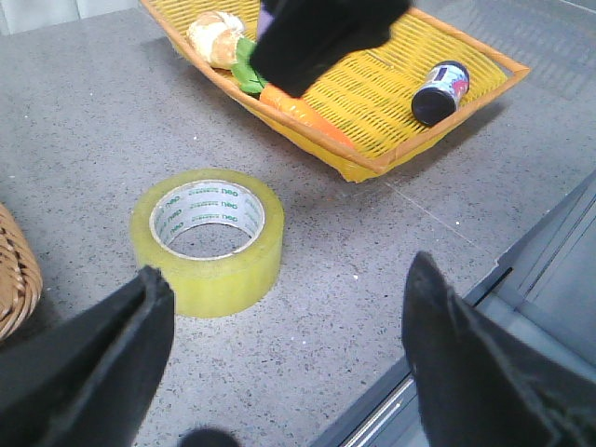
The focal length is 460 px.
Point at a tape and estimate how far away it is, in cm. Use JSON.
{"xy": [209, 239], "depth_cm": 38.5}
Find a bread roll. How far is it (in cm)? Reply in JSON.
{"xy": [217, 37], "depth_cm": 52.1}
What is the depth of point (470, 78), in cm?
54.5
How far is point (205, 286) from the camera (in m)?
0.303
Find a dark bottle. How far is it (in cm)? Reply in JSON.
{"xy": [440, 91], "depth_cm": 47.8}
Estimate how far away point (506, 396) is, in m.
0.073
